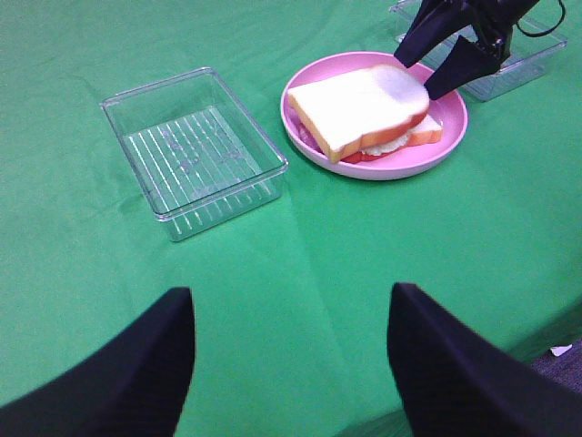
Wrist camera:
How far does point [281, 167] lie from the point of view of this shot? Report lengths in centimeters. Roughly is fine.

43

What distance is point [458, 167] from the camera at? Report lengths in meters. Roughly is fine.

0.49

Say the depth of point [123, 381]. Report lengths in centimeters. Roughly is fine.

7

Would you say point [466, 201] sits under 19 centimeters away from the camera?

nope

